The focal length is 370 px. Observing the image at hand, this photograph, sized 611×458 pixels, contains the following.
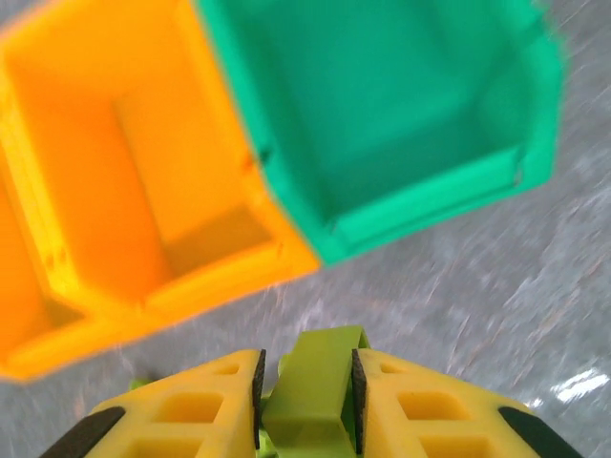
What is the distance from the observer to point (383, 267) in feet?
0.754

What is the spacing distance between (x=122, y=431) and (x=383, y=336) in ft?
0.635

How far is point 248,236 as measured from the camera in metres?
0.247

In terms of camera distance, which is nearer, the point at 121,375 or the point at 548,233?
the point at 548,233

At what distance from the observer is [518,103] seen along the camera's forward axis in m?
0.159

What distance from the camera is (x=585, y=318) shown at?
0.667ft

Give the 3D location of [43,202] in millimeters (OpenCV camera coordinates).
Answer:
(-139, -12, 193)

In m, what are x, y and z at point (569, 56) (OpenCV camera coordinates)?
(0.142, -0.092, 0.201)

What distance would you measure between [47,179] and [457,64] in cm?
23.1

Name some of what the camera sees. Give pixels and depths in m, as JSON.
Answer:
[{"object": "green bin", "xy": [431, 204], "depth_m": 0.184}, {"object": "tabletop", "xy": [583, 387], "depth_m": 0.205}]

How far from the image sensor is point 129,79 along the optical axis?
0.258 meters

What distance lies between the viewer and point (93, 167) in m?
0.226

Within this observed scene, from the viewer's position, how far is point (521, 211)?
0.688 ft

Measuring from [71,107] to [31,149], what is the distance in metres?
0.046

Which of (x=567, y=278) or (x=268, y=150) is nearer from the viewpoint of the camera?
(x=268, y=150)

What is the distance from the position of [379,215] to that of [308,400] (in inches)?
4.60

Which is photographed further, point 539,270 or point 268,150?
point 539,270

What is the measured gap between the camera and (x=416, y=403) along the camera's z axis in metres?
0.070
